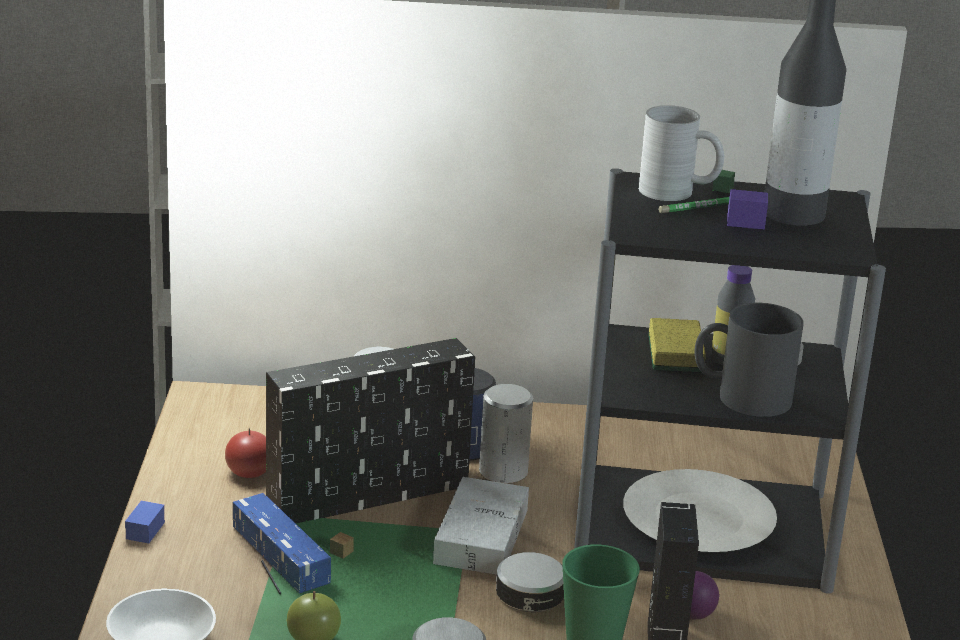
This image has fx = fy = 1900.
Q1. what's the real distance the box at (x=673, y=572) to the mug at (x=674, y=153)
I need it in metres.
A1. Somewhere around 0.50 m.

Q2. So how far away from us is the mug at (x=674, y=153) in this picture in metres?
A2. Around 2.28 m.

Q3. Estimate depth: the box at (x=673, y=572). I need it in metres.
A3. It's roughly 2.14 m from the lens.

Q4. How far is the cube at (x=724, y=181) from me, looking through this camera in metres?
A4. The camera is 2.33 m from the cube at (x=724, y=181).

